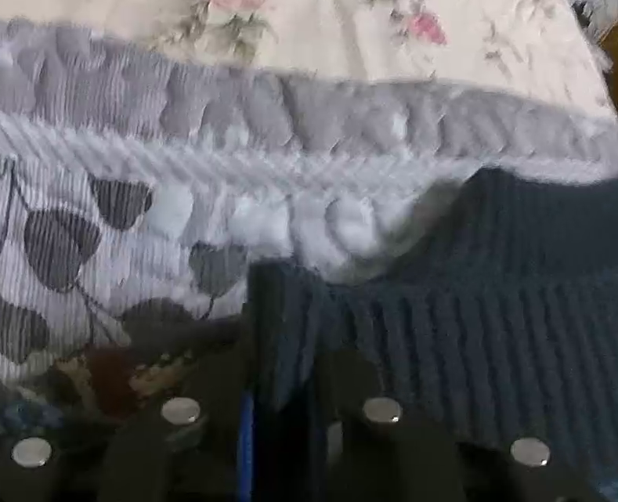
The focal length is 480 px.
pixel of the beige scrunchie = Not visible.
pixel of the dark blue knitted garment = [551, 301]
